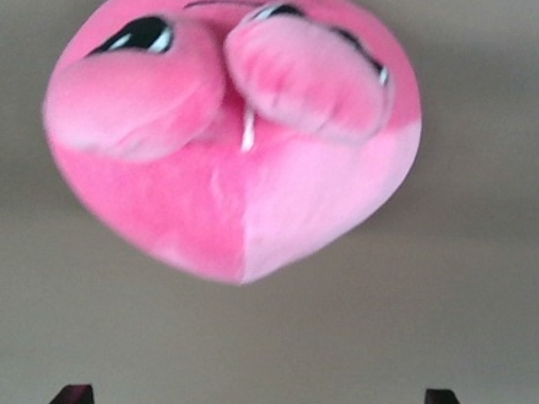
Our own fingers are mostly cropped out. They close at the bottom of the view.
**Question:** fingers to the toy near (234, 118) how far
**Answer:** About 3.9 inches.

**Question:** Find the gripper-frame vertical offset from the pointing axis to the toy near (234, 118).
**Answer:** Up by 3.3 inches.

